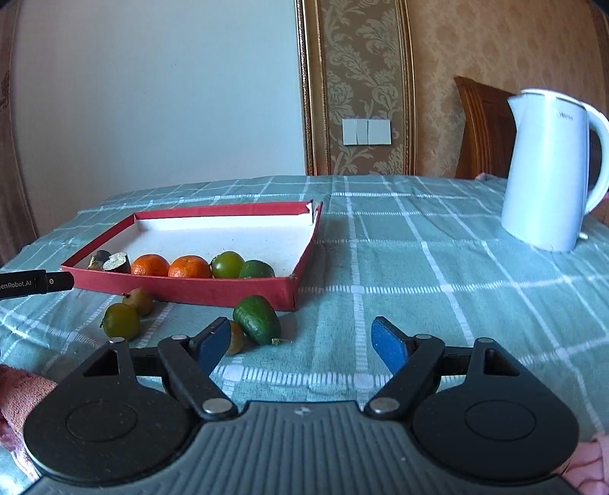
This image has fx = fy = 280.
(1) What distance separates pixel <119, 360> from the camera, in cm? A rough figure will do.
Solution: Around 7 centimetres.
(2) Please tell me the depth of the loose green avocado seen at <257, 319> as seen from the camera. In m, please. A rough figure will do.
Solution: Roughly 0.20 metres from the viewpoint.
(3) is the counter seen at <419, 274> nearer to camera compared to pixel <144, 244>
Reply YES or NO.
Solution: YES
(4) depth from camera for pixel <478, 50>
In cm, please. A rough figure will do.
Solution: 82 centimetres from the camera.
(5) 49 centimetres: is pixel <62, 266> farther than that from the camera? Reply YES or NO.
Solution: NO
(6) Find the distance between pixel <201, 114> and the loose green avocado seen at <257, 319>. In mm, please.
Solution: That's roughly 876 millimetres.
